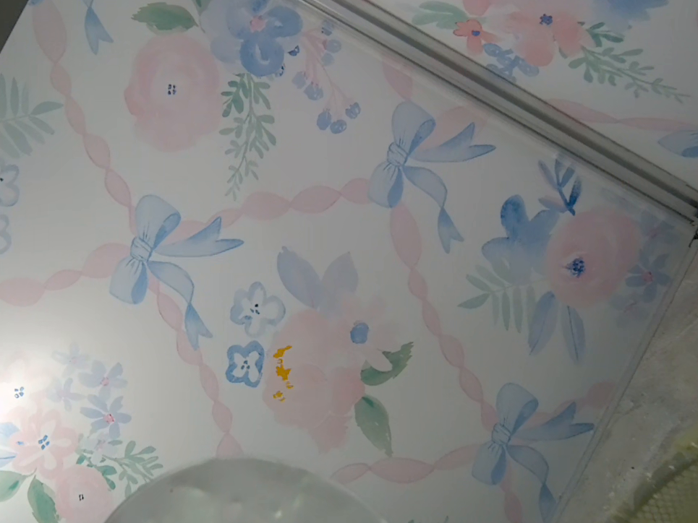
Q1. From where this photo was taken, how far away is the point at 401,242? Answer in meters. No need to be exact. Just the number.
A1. 0.73

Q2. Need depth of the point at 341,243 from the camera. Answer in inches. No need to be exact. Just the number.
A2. 28

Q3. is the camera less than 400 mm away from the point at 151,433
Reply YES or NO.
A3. NO

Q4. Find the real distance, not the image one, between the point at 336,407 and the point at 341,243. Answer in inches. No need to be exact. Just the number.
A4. 9

